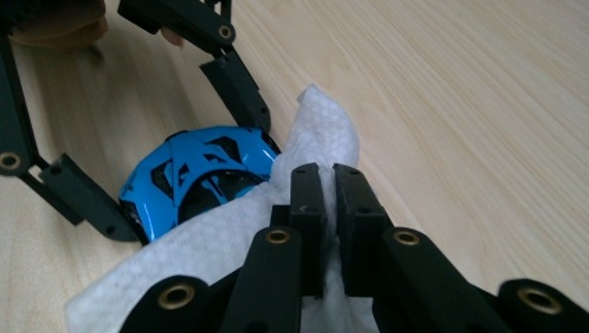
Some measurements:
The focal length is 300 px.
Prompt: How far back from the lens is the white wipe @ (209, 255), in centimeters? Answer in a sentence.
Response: It's 7.7 centimeters away.

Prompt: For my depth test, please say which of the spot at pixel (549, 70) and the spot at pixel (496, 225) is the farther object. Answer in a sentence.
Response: That would be the spot at pixel (549, 70).

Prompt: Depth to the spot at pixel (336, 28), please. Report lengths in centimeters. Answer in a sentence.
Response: I'd estimate 22.2 centimeters.

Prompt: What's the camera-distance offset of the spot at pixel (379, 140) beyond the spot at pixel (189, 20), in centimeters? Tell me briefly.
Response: Around 5.4 centimeters, I think.

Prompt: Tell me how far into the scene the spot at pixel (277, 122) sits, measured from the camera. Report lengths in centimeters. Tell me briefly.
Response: 17.2 centimeters from the camera.

